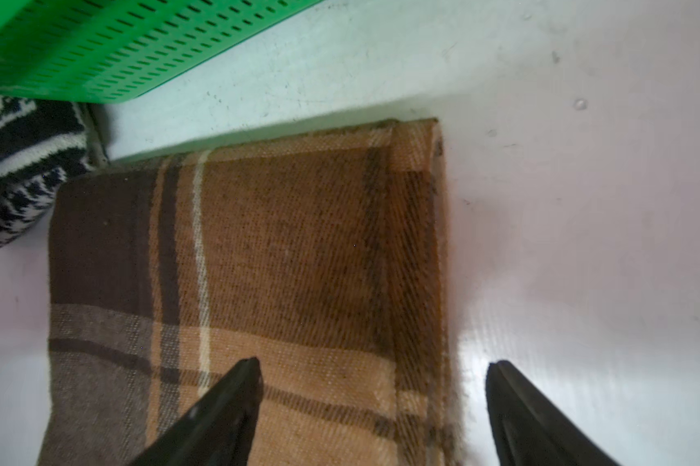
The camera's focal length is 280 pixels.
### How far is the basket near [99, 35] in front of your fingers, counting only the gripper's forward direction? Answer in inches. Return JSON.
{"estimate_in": 3.3}

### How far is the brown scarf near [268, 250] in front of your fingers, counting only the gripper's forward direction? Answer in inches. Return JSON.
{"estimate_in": 2.1}

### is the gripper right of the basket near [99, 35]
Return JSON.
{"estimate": true}

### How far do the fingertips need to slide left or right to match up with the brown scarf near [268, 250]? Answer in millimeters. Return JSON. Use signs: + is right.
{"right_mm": -57}

